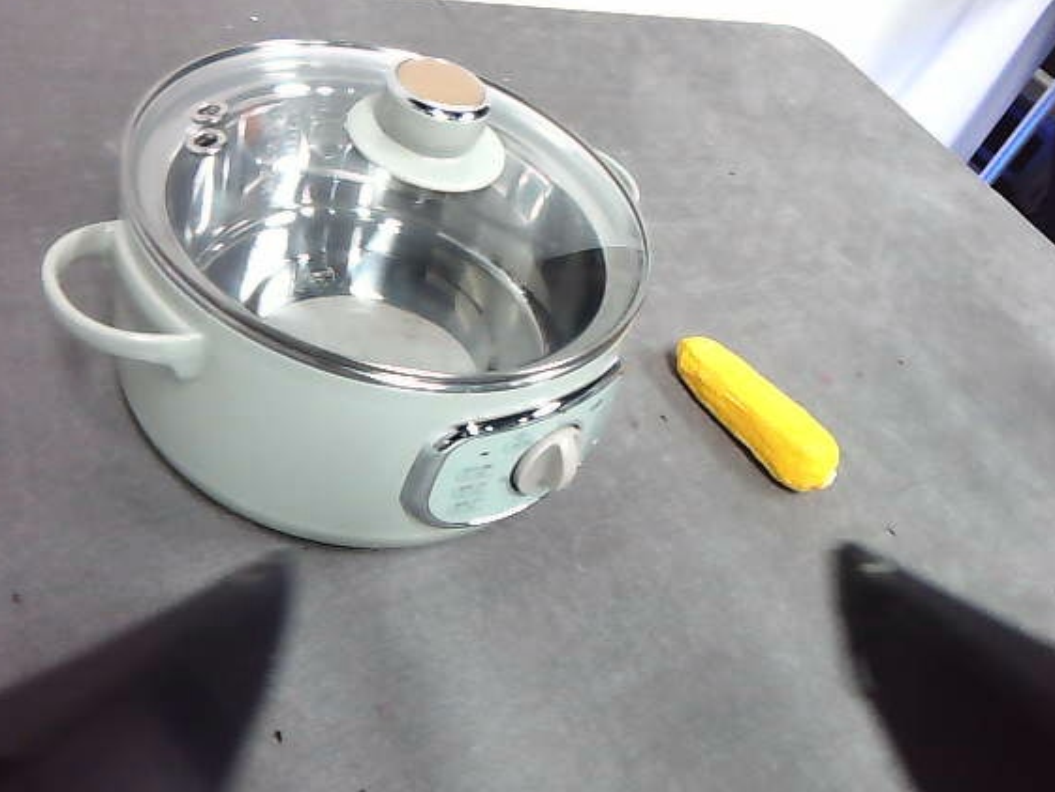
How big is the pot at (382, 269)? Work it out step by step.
True span ≈ 23.7 cm
Opposite edges: (124, 145), (594, 443)
Span in the image = √((594 - 124)² + (443 - 145)²) = 557 px
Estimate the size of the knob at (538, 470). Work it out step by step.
True span ≈ 3.4 cm
Opposite edges: (513, 486), (579, 446)
Span in the image = √((579 - 513)² + (486 - 446)²) = 77 px
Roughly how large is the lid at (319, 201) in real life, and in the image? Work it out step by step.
True span ≈ 23.3 cm
Opposite edges: (123, 162), (645, 267)
Span in the image = √((645 - 123)² + (267 - 162)²) = 532 px
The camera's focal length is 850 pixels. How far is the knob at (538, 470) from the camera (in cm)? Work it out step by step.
Depth = focal length × true span / span in the image = 850 × 3.4 / 77 = 37.5 cm
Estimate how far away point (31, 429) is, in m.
0.406
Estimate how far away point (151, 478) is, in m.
0.411
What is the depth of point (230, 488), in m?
0.374
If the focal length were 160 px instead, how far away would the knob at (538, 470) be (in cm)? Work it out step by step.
Depth = focal length × true span / span in the image = 160 × 3.4 / 77 = 7.1 cm
